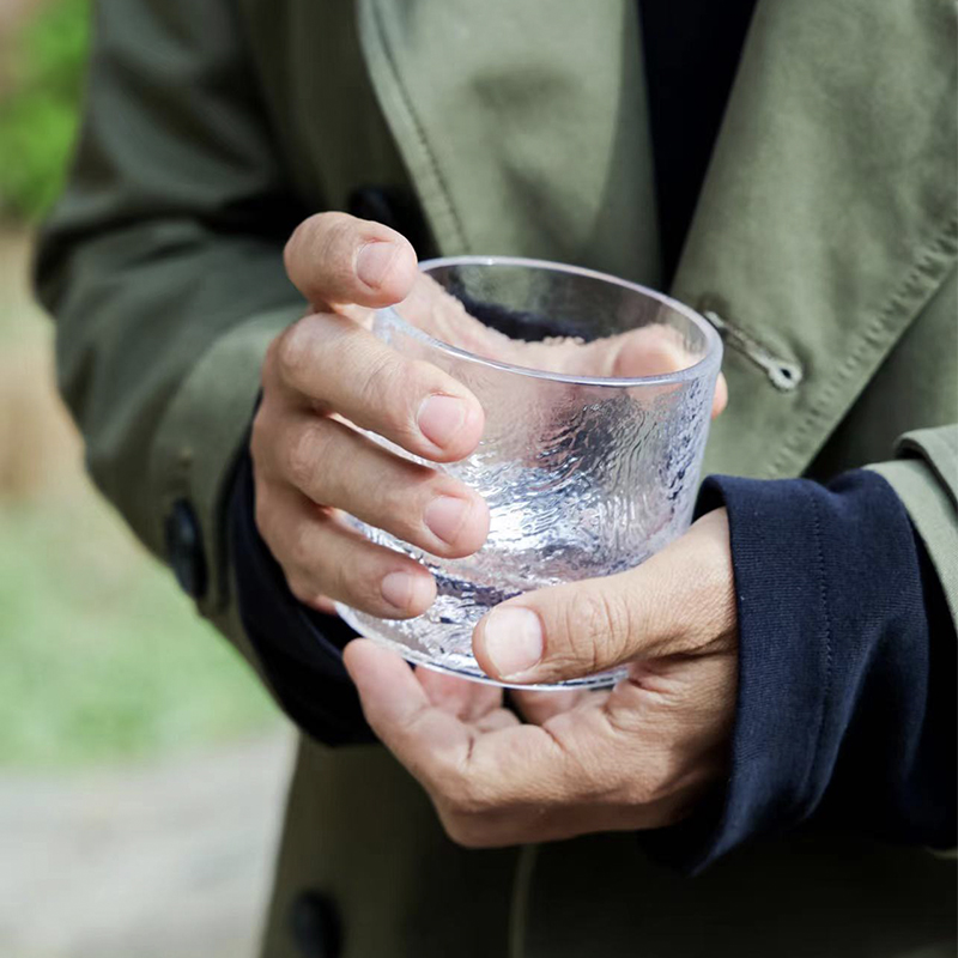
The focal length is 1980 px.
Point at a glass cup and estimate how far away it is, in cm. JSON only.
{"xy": [553, 432], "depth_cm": 46.4}
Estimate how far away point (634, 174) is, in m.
0.570
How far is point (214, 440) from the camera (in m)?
0.630
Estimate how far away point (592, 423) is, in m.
0.462
